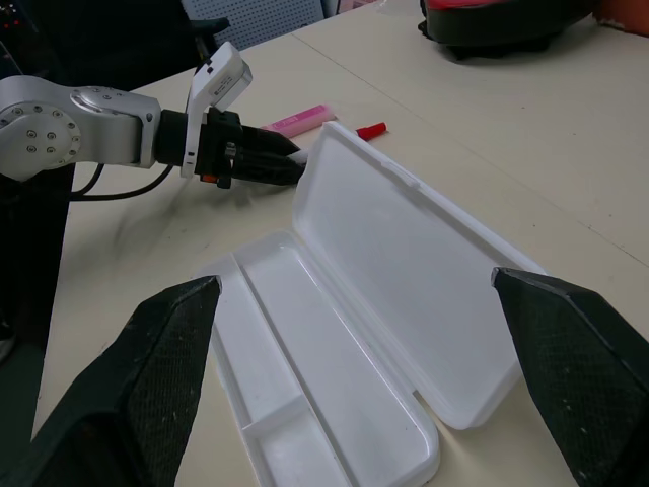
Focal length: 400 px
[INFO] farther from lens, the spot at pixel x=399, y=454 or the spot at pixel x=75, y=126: The spot at pixel x=75, y=126
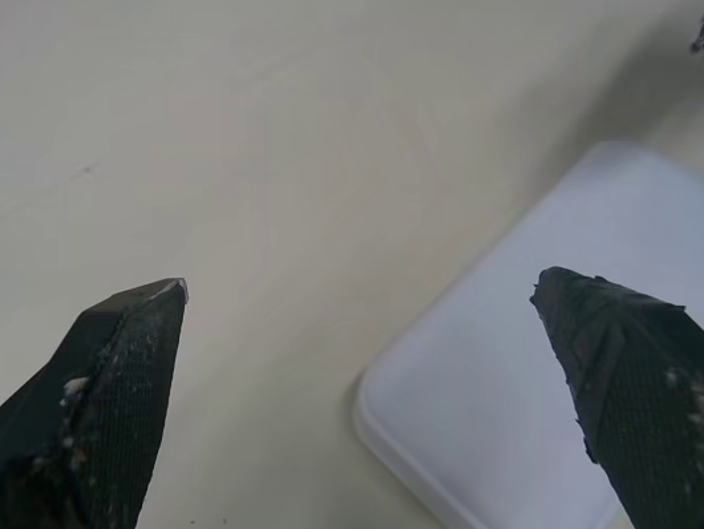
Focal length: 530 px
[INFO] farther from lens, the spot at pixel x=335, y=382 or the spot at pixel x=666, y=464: The spot at pixel x=335, y=382
